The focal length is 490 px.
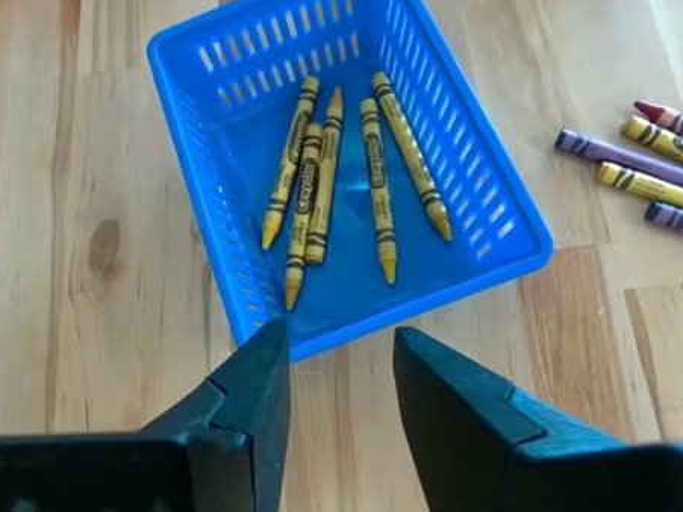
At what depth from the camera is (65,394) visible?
0.740 feet

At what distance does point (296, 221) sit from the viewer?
229 millimetres

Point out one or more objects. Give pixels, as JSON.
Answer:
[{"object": "blue plastic mesh basket", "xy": [503, 214]}]

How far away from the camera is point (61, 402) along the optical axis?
0.23 metres

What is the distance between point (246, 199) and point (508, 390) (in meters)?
0.19

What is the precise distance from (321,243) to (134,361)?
106 mm

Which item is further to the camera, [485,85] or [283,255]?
[485,85]

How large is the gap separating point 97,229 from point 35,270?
0.127 feet

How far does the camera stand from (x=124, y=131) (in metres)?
0.26

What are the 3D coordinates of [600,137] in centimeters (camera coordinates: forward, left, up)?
(23.9, -12.1, 5.6)

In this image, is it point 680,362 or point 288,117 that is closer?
point 680,362

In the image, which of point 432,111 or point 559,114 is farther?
point 559,114

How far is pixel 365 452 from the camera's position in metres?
0.21

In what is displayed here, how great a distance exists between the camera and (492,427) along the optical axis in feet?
0.21

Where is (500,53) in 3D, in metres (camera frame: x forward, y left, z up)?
(0.256, -0.080, 0.103)

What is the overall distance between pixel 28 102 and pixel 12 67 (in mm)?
30

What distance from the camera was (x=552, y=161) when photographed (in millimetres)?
238

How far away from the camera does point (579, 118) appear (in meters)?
0.24
